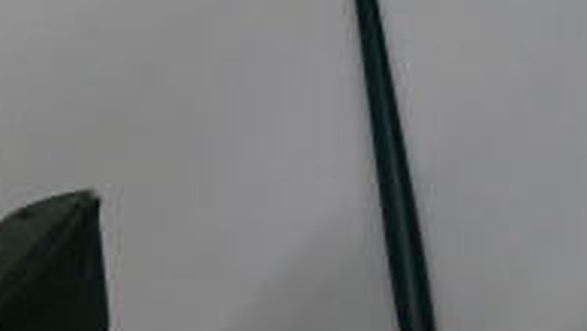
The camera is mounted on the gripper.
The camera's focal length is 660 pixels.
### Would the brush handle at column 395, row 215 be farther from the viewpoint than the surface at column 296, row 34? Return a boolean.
False

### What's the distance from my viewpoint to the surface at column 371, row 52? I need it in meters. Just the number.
0.168

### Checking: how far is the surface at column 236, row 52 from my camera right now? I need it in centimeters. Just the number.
17.6

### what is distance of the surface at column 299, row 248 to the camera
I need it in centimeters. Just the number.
15.3

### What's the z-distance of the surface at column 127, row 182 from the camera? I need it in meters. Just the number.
0.165

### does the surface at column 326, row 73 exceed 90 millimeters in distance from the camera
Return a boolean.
True

